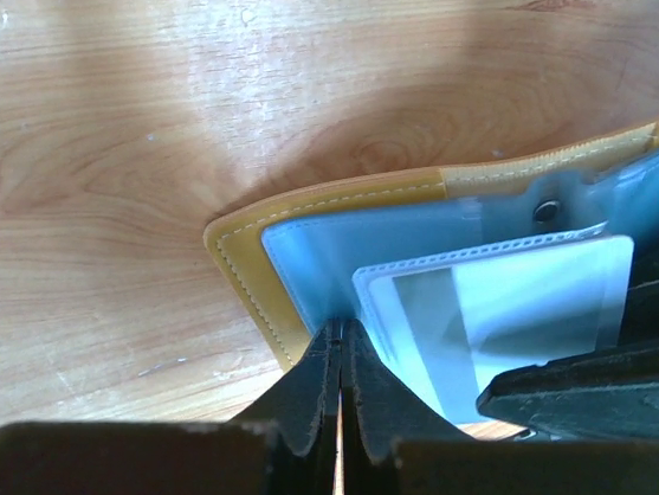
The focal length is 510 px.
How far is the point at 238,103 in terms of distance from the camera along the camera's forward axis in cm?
11.0

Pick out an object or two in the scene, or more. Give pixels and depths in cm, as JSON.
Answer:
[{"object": "small metal stud", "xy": [546, 210], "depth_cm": 11.5}, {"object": "card holder", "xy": [389, 226], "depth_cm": 12.1}]

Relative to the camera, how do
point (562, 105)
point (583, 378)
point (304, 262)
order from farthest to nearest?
point (562, 105), point (304, 262), point (583, 378)

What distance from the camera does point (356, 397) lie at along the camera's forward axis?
87 millimetres

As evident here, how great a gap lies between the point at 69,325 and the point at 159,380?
0.099 ft

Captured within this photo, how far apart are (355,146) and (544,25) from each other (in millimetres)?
59

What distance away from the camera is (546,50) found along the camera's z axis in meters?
0.136

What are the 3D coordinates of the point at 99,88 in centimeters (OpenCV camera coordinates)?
(-4.3, -3.0, 9.8)

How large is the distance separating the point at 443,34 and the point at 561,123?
0.180 ft

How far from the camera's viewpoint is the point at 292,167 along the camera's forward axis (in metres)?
0.123

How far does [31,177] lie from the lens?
0.100m

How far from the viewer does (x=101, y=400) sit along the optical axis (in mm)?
135

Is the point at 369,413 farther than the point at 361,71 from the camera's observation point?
No

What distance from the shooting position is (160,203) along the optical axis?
11.4cm

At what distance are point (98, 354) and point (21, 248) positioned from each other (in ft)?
0.112

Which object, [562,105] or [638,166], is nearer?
[638,166]

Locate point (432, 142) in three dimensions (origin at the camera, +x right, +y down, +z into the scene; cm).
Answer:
(2.7, -2.8, 13.6)

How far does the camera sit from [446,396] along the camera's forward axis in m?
0.139
